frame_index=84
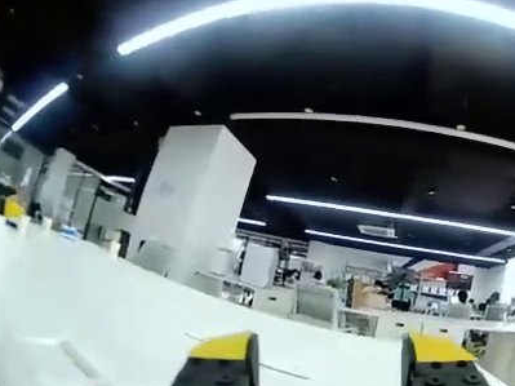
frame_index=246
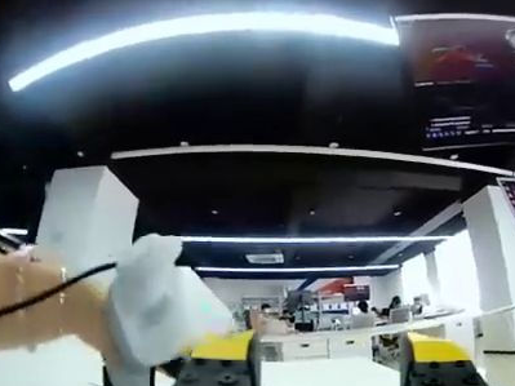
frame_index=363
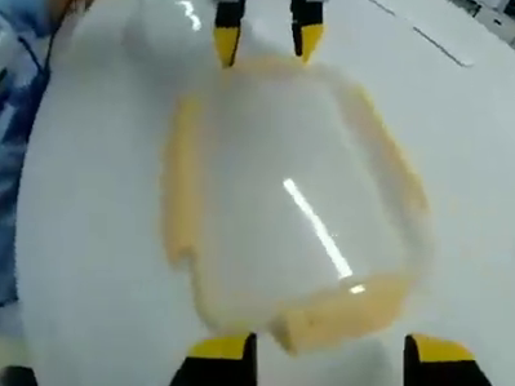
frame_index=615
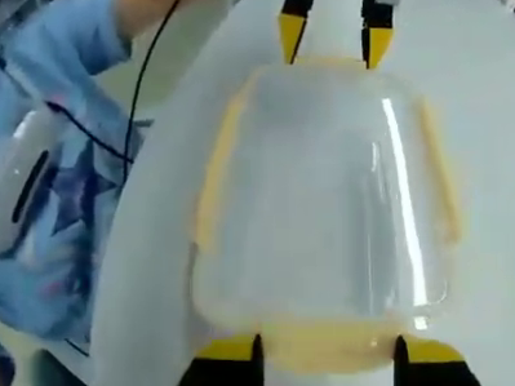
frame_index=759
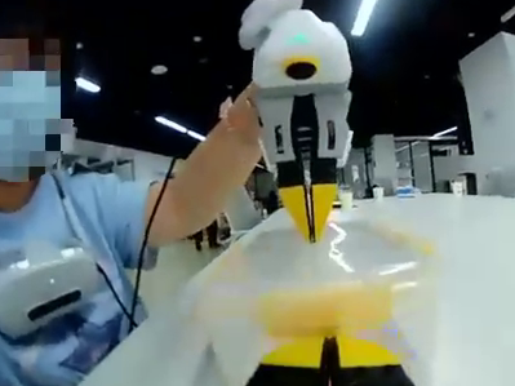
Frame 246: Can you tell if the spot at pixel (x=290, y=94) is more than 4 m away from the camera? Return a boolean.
false
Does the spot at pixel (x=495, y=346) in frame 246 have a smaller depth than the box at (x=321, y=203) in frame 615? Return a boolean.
false
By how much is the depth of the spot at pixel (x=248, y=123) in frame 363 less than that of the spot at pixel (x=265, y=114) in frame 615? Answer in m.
0.07 m
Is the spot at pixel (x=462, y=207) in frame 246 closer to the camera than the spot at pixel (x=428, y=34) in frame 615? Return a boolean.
false
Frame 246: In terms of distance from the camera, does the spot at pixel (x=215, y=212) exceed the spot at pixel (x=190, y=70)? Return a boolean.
true
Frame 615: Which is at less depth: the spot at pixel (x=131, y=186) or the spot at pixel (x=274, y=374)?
the spot at pixel (x=274, y=374)
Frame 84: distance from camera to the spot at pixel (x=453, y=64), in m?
around 1.73 m
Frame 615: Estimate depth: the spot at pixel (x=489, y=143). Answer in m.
around 0.23 m
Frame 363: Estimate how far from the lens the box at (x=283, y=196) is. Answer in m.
around 0.16 m
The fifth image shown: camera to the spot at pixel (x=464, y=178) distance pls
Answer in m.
around 3.18 m
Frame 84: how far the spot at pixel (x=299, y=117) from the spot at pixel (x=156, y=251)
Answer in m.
around 2.04 m
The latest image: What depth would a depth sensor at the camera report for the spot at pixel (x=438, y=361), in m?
around 0.12 m
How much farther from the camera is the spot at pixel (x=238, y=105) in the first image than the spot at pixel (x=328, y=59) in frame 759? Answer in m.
3.26 m
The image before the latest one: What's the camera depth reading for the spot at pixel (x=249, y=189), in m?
around 0.23 m
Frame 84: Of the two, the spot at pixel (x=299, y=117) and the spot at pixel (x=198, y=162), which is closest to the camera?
the spot at pixel (x=299, y=117)
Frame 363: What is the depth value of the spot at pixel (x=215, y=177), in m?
around 0.16 m
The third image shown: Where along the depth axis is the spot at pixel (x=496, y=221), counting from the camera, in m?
around 0.15 m
